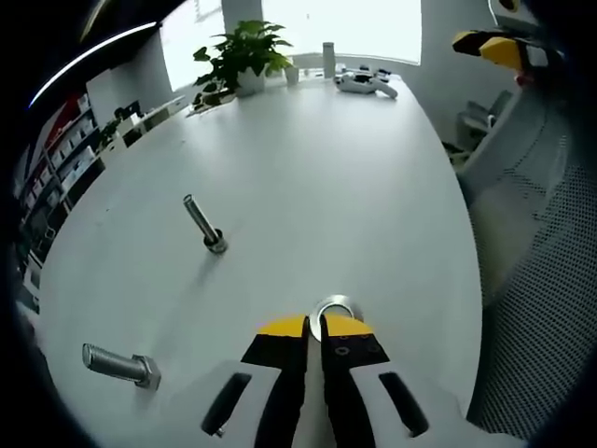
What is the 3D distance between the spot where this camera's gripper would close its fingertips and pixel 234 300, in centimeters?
5.6

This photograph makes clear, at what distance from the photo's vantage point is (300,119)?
1.185 feet

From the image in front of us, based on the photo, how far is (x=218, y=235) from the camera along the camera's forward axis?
159 millimetres

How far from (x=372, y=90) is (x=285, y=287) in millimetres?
661

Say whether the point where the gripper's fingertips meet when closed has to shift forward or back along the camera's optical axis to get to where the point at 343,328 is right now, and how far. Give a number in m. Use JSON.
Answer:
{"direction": "back", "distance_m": 0.039}

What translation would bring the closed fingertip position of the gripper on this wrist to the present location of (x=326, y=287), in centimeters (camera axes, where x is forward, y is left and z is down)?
(1.3, -1.4, -0.7)

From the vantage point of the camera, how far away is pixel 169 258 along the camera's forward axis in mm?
163

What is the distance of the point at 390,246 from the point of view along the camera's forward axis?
15.5cm

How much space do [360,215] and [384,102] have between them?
46.9 cm

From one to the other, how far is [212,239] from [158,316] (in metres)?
0.09

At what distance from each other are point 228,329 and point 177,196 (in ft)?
0.67

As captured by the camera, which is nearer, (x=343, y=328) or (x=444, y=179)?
(x=343, y=328)

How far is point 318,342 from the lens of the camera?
0.11 metres

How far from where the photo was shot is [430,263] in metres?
0.14

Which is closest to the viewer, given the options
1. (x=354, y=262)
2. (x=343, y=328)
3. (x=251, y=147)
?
(x=343, y=328)

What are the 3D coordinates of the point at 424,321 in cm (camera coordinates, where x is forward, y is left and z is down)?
(11.2, -8.1, 6.7)

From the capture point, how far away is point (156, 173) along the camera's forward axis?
0.29 metres

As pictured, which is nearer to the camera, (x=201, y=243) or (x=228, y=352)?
(x=228, y=352)

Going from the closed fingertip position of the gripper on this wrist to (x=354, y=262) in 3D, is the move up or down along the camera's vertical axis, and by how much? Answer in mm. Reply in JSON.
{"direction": "up", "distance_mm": 23}

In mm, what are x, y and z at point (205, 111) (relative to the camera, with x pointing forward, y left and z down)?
(580, 401, -443)

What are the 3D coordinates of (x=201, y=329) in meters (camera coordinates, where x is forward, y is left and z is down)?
(0.119, 0.083, 0.078)

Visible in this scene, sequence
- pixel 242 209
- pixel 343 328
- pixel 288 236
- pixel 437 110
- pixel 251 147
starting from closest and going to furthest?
pixel 343 328, pixel 288 236, pixel 242 209, pixel 251 147, pixel 437 110

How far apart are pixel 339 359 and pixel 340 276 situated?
0.08 metres

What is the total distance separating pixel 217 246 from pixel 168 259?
6.6cm

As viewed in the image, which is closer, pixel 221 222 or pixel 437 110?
pixel 221 222

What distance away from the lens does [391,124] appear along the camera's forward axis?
0.33 m

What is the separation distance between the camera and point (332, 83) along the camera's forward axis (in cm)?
67.7
